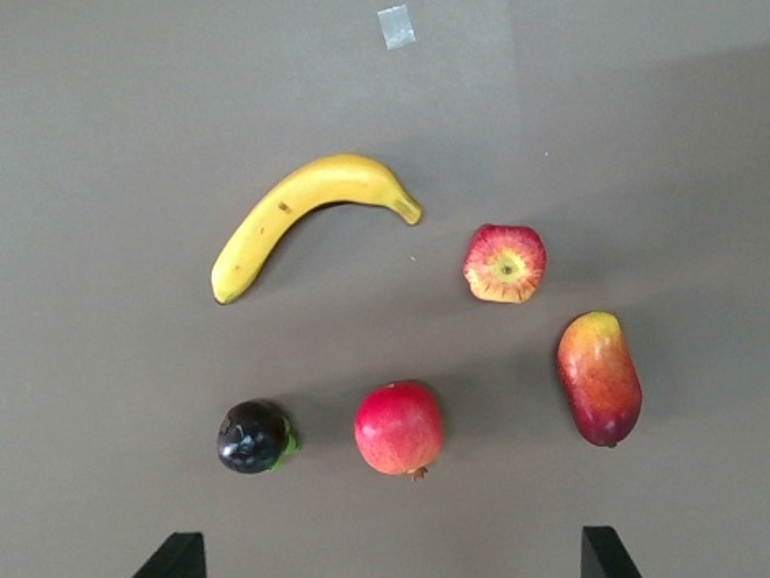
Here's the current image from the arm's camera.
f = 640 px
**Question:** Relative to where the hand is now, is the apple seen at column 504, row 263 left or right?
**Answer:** right

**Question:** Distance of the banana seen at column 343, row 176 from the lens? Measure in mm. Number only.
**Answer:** 509

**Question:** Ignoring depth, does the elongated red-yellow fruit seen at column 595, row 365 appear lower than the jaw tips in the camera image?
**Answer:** no

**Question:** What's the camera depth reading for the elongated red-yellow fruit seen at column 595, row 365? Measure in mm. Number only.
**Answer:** 537

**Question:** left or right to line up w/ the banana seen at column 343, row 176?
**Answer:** left

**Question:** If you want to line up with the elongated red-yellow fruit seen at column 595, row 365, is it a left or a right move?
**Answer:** right

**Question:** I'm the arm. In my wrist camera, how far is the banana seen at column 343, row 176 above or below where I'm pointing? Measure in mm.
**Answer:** up by 132

